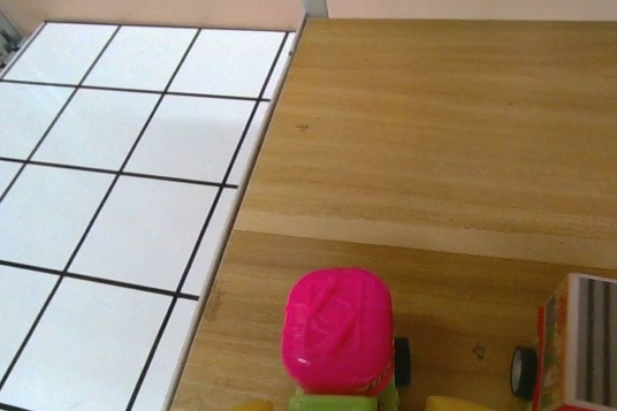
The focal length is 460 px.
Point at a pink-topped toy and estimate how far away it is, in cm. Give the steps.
Location: (336, 330)
Endpoints: (337, 268), (337, 394)
Span in the image = 394 - 268 = 126 px
Actual span ≈ 2.7 cm
Depth = focal length × actual span / span in the image = 460 × 2.7 / 126 = 9.9 cm
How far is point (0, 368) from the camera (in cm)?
31.8
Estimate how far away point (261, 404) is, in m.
0.086
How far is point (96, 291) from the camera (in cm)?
34.1
